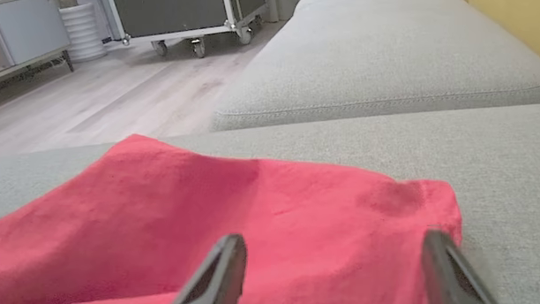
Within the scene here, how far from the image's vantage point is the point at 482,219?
0.246 m

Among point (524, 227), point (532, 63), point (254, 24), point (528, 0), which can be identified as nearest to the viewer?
point (524, 227)

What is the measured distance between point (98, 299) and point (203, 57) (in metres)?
2.684

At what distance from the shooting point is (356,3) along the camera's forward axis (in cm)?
125.8

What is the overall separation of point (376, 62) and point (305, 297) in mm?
567

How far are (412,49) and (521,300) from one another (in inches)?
23.39

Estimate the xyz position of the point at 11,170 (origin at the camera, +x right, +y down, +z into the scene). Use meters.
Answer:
(-0.262, 0.020, 0.479)

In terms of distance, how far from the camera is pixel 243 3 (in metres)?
2.852

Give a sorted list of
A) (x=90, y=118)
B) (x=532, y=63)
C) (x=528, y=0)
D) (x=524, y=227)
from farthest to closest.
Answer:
1. (x=90, y=118)
2. (x=528, y=0)
3. (x=532, y=63)
4. (x=524, y=227)

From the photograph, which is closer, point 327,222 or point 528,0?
point 327,222

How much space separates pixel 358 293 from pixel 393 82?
50.0cm

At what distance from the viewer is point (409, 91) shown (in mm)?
613

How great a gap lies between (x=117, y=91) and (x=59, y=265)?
2.310 metres

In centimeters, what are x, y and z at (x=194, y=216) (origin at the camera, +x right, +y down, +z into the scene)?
(-4.2, 3.7, 24.7)

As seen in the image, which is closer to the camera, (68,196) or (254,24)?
(68,196)

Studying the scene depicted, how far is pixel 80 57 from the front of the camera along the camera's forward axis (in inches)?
131.57

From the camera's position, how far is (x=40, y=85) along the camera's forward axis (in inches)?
114.38

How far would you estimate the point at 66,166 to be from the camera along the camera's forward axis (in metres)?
0.456

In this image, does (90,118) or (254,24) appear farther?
(254,24)

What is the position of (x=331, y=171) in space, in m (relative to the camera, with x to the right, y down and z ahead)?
(0.035, 0.011, 0.246)

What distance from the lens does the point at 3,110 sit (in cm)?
245.5

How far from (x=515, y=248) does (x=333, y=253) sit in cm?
10.6

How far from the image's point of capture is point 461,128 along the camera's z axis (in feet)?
1.240
